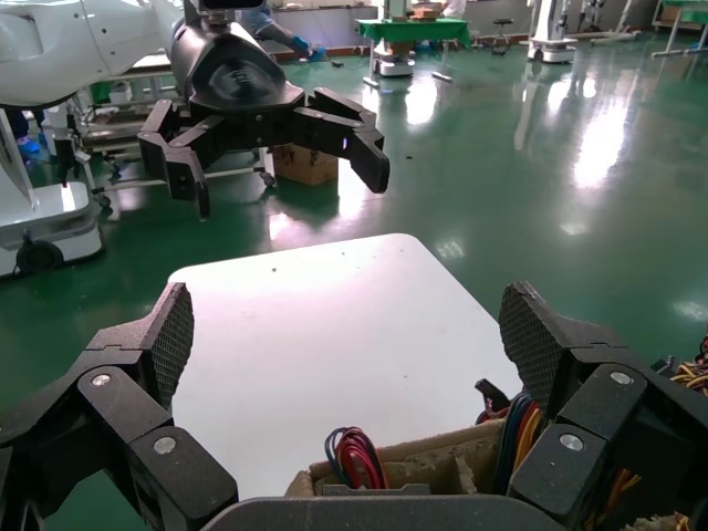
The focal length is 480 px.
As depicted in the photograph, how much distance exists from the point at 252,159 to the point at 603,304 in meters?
2.490

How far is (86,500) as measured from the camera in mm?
1205

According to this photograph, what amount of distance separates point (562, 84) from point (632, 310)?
4.248 metres

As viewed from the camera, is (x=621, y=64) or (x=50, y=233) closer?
(x=50, y=233)

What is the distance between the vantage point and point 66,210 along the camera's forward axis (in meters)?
2.030

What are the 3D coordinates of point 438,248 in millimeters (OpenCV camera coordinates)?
(429, -88, 2536)

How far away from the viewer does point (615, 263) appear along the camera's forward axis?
244.2cm

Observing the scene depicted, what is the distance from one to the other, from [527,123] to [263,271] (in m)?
3.966

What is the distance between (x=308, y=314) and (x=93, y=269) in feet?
6.053

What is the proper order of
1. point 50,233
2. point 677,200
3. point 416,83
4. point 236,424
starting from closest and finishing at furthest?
point 236,424, point 50,233, point 677,200, point 416,83

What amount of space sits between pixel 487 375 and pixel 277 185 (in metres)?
2.606

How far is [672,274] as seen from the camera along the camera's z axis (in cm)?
236.2

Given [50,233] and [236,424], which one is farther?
[50,233]

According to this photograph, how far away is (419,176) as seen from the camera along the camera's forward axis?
10.934 ft

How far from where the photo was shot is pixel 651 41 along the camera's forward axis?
7883mm

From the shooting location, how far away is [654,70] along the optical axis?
6.170m

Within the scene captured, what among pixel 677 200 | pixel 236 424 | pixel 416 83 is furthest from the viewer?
pixel 416 83

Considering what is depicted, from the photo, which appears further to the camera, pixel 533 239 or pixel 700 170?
pixel 700 170

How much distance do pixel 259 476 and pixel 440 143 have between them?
3.627m

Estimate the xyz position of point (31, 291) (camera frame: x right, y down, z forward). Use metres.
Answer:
(-1.507, 0.121, 2.121)

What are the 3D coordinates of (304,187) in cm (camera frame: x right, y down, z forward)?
(-32.7, -50.9, 314.2)

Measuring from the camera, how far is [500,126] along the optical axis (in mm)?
4289

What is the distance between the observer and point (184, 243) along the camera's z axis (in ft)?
8.234
